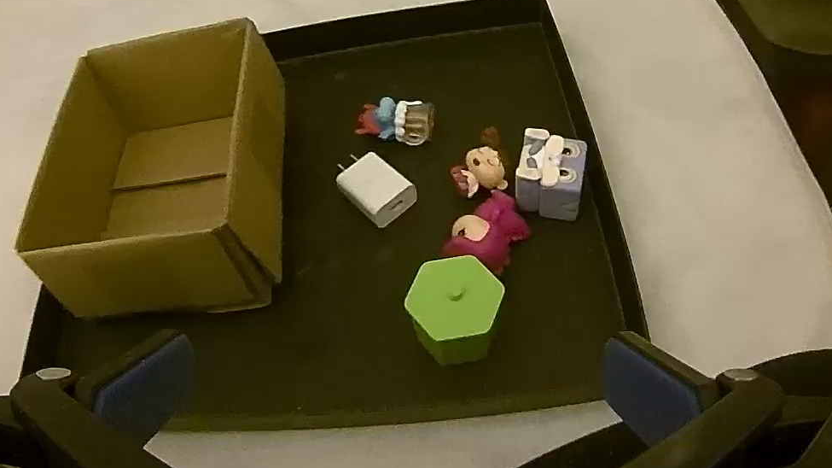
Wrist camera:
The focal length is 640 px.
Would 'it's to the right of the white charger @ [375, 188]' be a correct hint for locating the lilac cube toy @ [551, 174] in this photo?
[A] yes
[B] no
A
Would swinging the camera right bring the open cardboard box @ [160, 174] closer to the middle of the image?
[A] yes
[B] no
B
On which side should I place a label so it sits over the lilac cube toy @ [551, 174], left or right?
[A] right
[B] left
A
